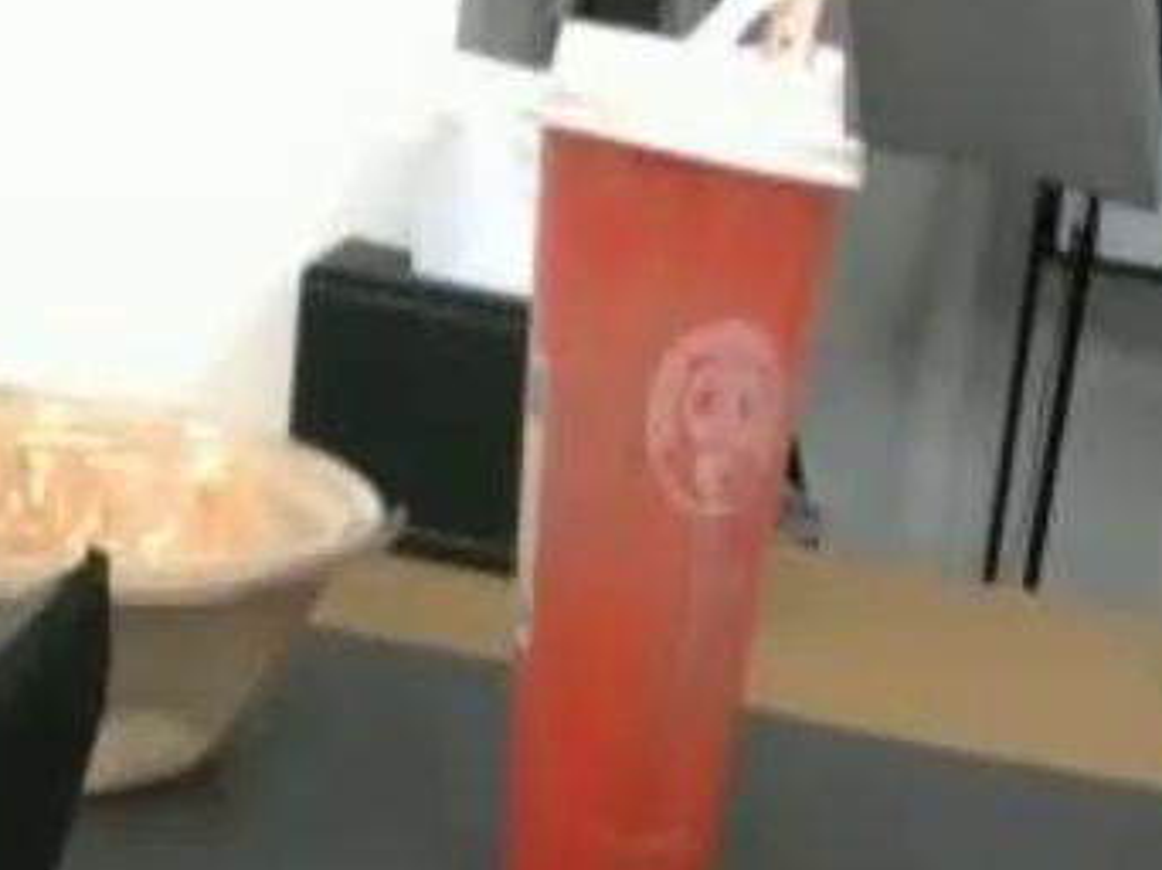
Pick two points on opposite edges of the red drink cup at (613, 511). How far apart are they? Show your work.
Actual span ≈ 6.5 cm
Edge pixels: (525, 504), (776, 525)
Span in the image = √((776 − 525)² + (525 − 504)²) = 252 px
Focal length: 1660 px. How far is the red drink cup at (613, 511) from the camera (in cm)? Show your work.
Depth = focal length × actual span ÷ span in the image = 1660 × 6.5 ÷ 252 = 42.8 cm
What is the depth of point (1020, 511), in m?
3.037
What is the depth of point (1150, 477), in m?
3.352
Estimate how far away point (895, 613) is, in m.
0.857
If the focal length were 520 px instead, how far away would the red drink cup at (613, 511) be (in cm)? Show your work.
Depth = focal length × actual span ÷ span in the image = 520 × 6.5 ÷ 252 = 13.4 cm
